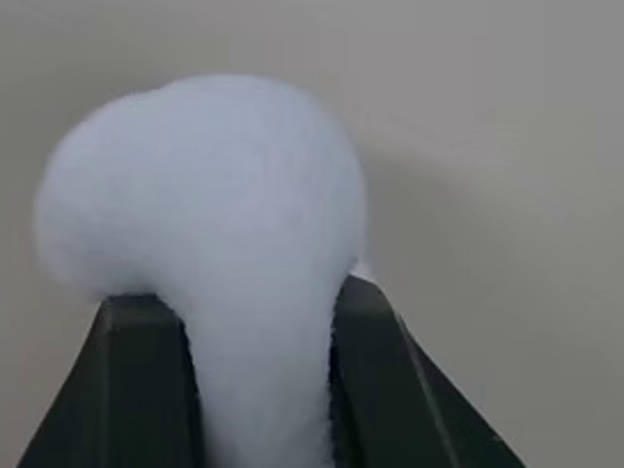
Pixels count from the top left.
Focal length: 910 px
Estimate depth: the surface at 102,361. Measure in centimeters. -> 7
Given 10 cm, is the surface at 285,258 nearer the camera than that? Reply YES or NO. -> YES
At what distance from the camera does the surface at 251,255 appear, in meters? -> 0.07
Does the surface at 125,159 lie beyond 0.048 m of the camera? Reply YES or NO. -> YES
